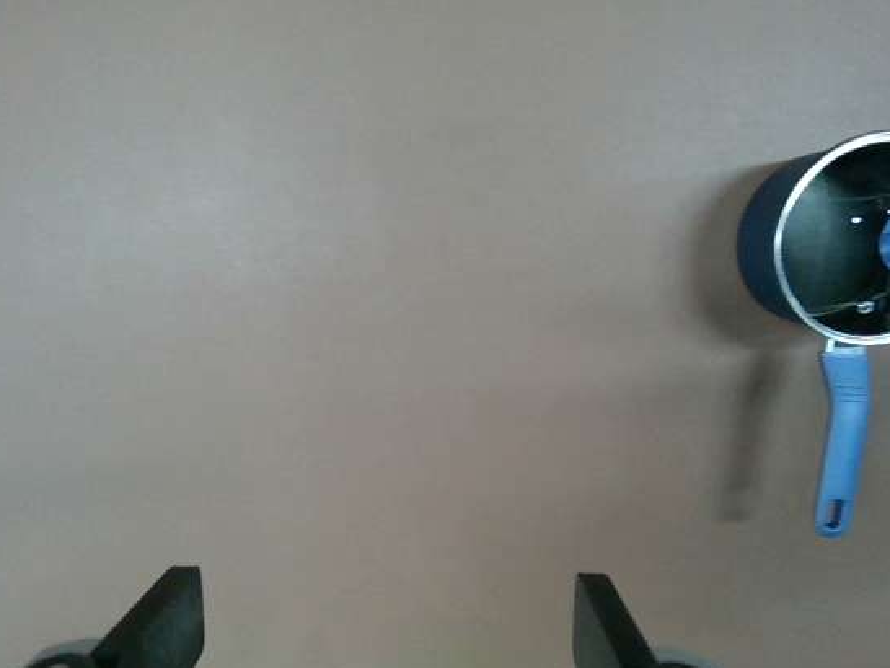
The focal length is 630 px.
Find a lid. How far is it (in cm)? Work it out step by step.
Pixel: (859, 261)
Edges: (860, 137), (860, 342)
Apparent size = 342 − 137 = 205 px
Real size ≈ 16.4 cm
Depth = focal length × real size ÷ apparent size = 630 × 16.4 ÷ 205 = 50.4 cm
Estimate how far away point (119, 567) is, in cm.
66.5
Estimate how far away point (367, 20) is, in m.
0.568
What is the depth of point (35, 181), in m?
0.598
